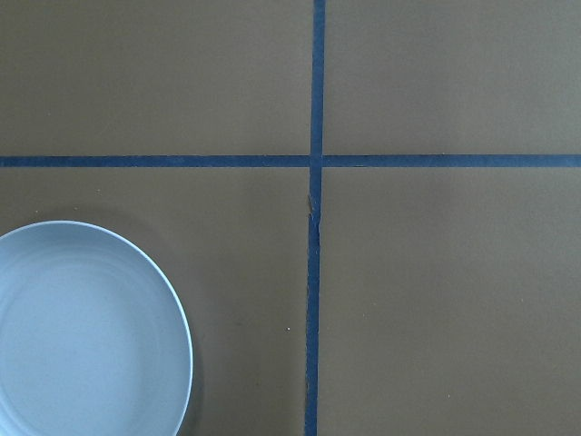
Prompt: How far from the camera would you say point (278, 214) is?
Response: approx. 359 millimetres

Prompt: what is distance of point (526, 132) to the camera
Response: approx. 343 millimetres

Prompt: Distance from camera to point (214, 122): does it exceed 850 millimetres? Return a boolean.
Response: false

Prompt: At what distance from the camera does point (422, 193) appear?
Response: approx. 348 millimetres

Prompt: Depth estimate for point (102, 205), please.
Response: approx. 376 millimetres

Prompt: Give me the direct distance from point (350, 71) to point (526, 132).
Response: approx. 153 millimetres

